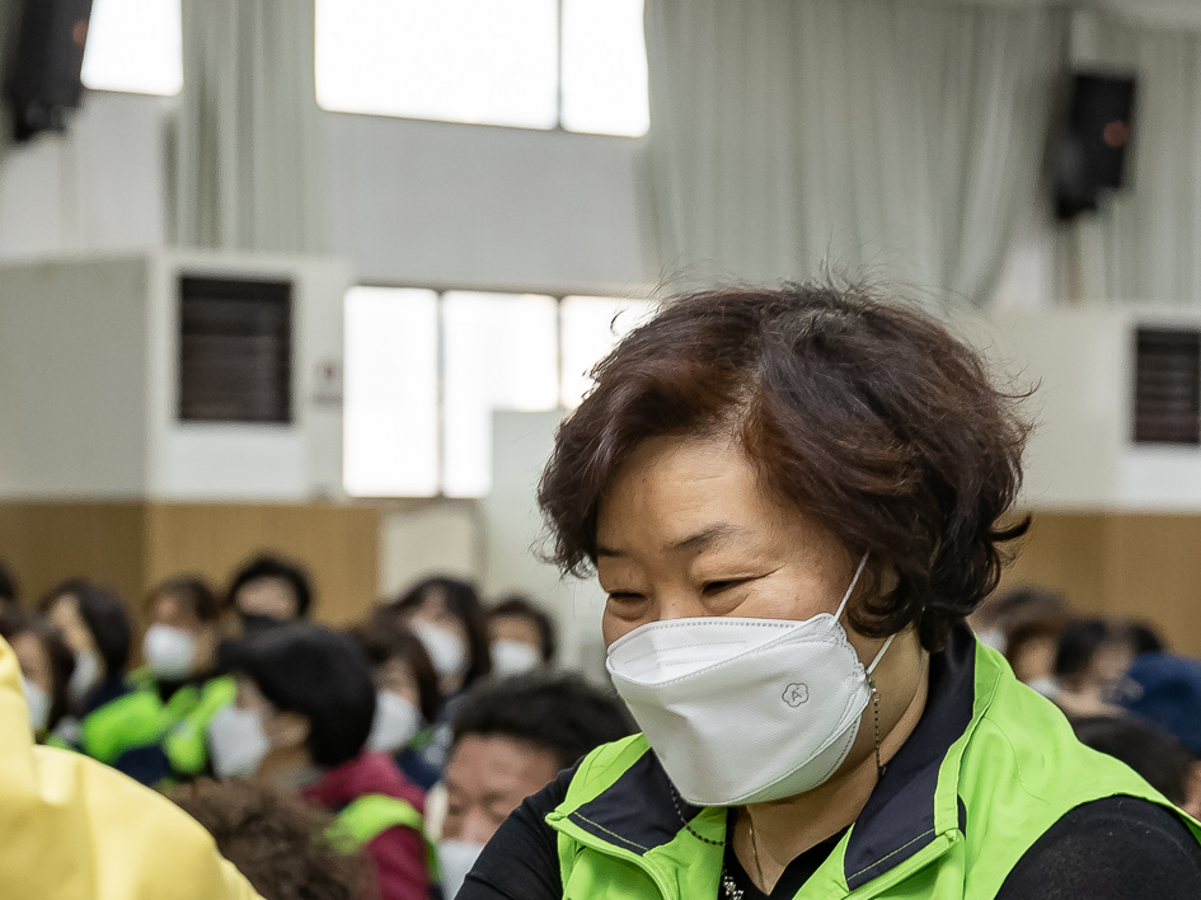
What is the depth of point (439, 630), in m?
7.74
